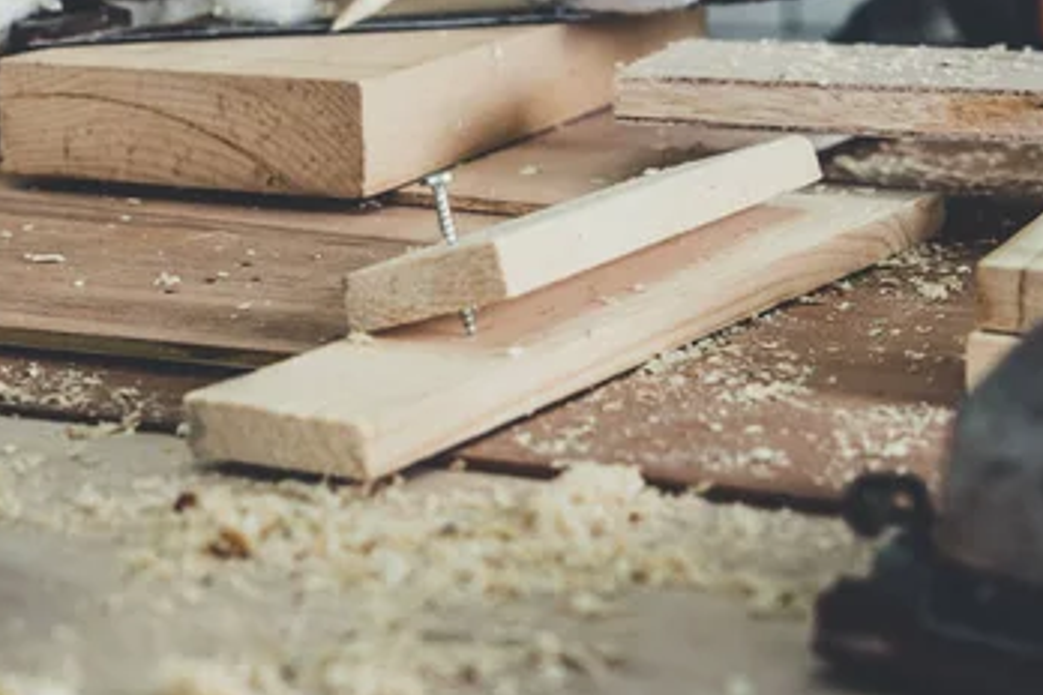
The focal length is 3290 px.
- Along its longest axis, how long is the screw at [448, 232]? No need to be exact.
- 49 mm
